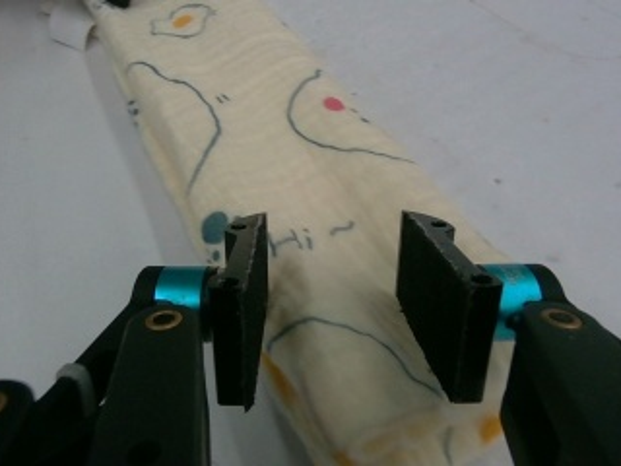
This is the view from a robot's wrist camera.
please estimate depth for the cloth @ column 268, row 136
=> 6.3 in
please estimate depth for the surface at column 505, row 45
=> 7.3 in
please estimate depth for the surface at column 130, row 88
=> 7.4 in
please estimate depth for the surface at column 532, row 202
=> 5.6 in
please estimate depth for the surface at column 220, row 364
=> 2.8 in
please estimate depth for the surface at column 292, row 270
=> 4.3 in
